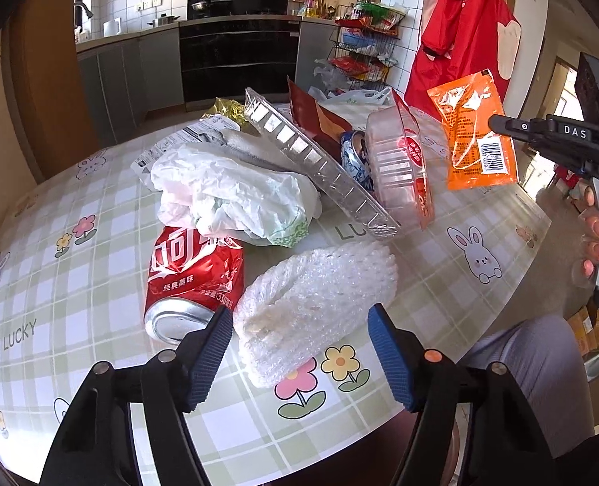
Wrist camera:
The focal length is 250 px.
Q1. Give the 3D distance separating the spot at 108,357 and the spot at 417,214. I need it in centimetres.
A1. 30.3

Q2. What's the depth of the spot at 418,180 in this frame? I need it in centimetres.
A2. 19.5

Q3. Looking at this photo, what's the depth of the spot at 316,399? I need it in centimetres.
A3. 15.7

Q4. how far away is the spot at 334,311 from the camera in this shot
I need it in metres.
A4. 0.146

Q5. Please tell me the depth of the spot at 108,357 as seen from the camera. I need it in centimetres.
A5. 14.9

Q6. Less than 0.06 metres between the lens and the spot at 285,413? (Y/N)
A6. N

